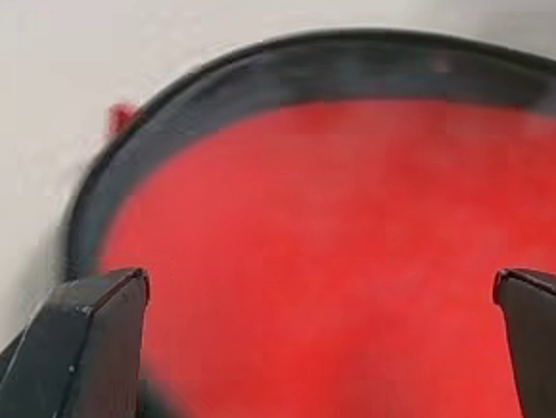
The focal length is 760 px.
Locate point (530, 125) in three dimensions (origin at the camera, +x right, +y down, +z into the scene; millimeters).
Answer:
(77, -25, 235)

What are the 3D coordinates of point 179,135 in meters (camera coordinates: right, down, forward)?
(-0.030, -0.022, 0.230)

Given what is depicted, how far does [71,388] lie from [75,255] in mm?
130

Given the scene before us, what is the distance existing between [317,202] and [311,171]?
0.54 inches

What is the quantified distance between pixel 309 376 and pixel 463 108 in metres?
0.12

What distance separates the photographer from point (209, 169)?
8.63 inches

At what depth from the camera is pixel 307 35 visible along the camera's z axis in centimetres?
25.4

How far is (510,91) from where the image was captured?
24.6 centimetres

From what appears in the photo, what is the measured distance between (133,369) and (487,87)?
18.9 centimetres

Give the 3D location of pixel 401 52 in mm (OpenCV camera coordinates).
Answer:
(39, -50, 245)

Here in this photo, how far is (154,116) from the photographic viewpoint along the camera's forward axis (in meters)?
0.23

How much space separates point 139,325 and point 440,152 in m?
0.15

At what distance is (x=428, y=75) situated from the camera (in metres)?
0.25

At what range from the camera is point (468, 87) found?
0.817ft

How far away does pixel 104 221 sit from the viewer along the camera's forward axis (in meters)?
0.20

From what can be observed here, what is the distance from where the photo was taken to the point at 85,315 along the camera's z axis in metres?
0.07

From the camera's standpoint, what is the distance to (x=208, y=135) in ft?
0.76
